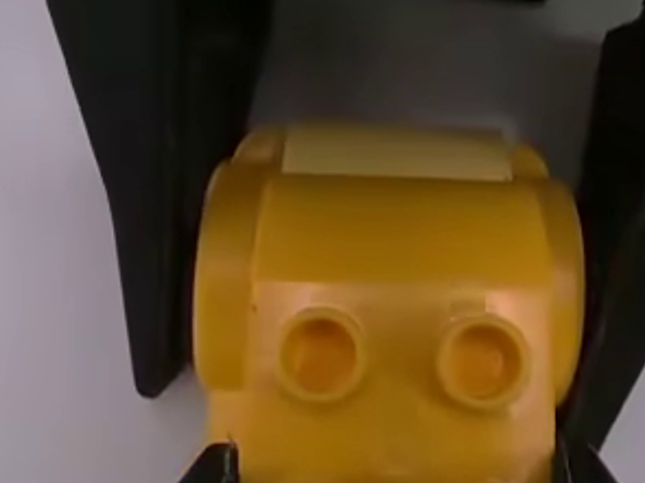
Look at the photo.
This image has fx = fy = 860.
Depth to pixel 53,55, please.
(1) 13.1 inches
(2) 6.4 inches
(2) 6.4 inches
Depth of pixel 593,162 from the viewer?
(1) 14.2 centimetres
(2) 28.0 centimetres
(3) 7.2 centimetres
(1) 14.2 centimetres
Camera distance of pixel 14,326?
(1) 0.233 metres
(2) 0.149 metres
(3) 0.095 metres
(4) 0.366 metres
(2) 0.149 metres
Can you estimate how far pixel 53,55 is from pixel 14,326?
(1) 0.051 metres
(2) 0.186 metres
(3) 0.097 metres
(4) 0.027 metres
(1) 0.051 metres
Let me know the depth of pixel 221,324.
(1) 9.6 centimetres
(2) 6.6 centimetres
(1) 9.6 centimetres
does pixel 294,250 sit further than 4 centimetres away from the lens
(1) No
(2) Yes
(2) Yes
